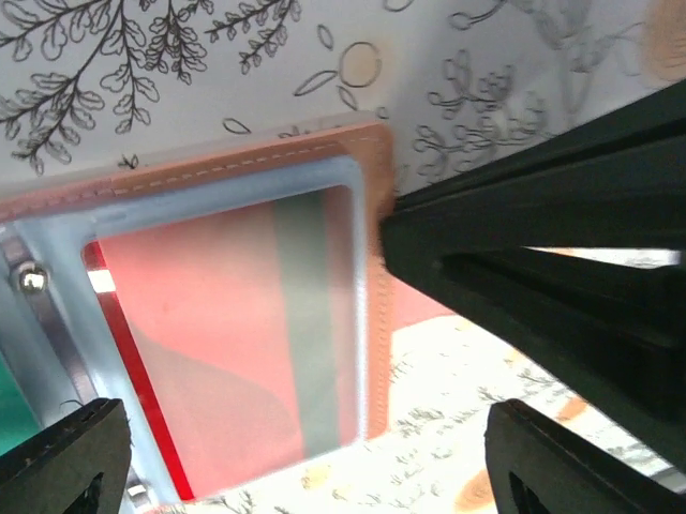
deeper object, the surface at (x=21, y=102) vs the surface at (x=109, y=361): The surface at (x=109, y=361)
distance the surface at (x=542, y=406) to the surface at (x=109, y=361): 7.1 inches
the surface at (x=107, y=74) camera distance: 2.9 inches
